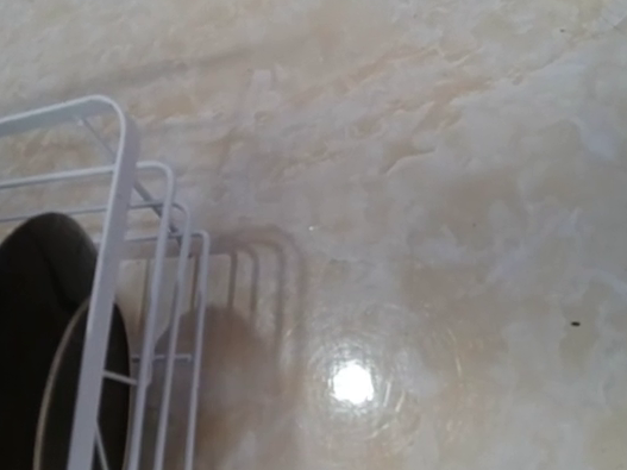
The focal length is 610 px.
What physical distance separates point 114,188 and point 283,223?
0.121 meters

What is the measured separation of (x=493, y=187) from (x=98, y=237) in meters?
0.218

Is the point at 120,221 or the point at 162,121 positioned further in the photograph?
the point at 162,121

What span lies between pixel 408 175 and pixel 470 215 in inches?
1.46

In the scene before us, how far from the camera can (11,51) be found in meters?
0.435

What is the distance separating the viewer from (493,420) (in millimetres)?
240

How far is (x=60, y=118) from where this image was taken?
0.223m

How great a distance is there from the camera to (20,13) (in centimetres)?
45.0

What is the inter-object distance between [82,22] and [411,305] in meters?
0.322

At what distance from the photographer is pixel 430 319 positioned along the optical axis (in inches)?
10.38

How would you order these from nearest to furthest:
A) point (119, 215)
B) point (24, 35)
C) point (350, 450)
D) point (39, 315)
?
point (39, 315), point (119, 215), point (350, 450), point (24, 35)

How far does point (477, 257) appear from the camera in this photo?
26.7cm

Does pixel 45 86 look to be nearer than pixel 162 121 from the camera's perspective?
No

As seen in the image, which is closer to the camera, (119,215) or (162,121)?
(119,215)

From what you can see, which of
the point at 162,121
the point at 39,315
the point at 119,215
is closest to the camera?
the point at 39,315

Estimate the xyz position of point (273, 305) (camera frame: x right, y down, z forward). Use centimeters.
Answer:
(-1.9, 3.4, 29.0)

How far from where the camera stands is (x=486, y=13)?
1.022 feet

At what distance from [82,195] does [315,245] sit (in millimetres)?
156

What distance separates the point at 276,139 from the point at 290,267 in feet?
0.241

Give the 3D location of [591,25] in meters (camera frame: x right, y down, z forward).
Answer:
(0.144, -0.108, 0.289)

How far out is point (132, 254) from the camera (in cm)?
32.6

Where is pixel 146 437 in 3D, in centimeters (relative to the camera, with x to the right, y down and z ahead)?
(-8.1, 9.9, 28.2)

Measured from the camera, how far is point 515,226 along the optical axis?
26.6cm
